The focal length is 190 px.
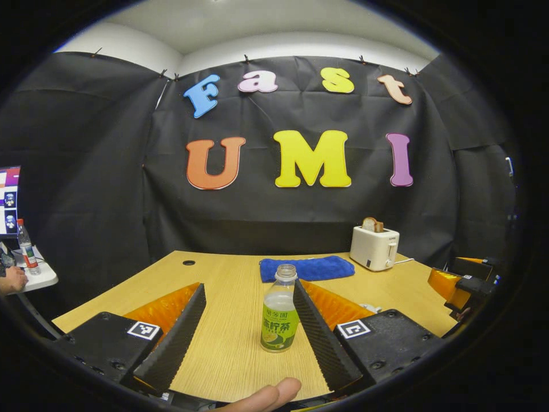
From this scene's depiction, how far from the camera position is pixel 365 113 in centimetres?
75.5

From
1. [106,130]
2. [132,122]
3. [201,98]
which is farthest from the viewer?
[201,98]

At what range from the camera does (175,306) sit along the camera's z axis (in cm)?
9.0

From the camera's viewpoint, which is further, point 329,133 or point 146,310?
point 329,133

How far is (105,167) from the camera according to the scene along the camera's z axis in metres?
0.53

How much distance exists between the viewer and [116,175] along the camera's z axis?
594 millimetres

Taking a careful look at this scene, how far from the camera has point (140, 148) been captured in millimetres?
722

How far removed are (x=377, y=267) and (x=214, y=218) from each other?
0.69 meters

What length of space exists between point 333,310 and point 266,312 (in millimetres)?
160

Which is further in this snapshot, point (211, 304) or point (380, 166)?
point (380, 166)

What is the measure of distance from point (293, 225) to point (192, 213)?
448mm

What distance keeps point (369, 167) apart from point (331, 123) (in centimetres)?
28.8

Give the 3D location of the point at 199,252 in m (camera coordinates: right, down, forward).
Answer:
(-0.348, 0.247, 0.779)

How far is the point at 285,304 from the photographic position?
0.685 ft

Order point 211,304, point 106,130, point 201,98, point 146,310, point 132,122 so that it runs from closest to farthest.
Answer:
point 146,310
point 211,304
point 106,130
point 132,122
point 201,98

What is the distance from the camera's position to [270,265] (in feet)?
2.03

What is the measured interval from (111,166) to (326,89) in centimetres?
114.7

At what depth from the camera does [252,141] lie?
76.7 cm

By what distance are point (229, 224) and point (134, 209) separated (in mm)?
486

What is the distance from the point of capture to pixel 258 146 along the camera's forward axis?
0.76m

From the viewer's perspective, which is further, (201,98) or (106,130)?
(201,98)

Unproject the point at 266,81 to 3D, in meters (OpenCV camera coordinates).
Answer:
(-0.011, -0.756, 0.768)

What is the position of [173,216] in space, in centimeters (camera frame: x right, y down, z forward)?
(-47.1, 5.3, 76.3)
